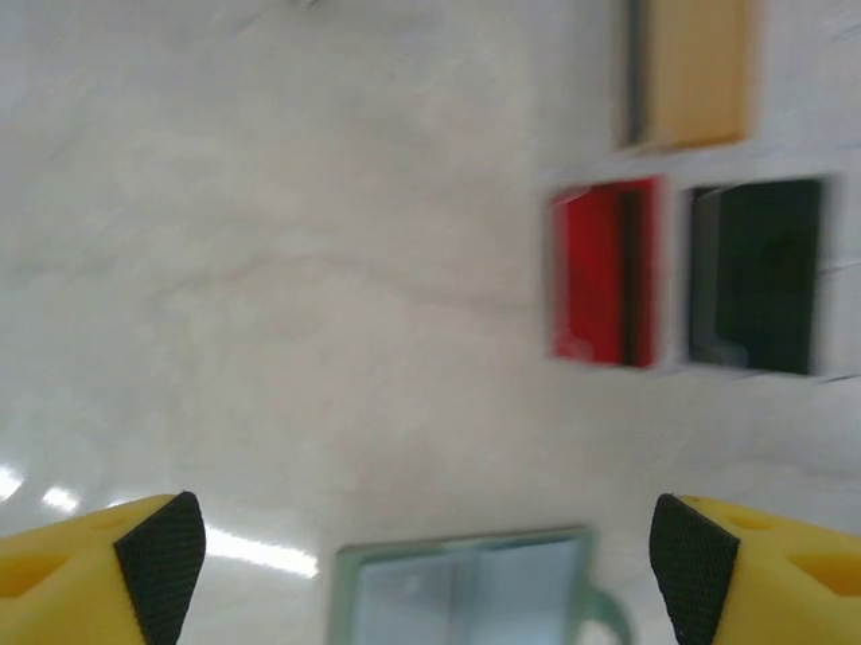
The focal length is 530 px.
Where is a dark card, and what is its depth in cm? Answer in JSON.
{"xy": [754, 274], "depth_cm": 23.0}
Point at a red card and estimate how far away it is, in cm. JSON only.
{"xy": [604, 274], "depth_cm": 26.1}
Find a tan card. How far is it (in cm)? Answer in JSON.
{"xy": [693, 73], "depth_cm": 22.4}
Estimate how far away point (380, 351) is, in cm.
25.6
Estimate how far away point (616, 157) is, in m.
0.279
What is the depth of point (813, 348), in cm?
22.2
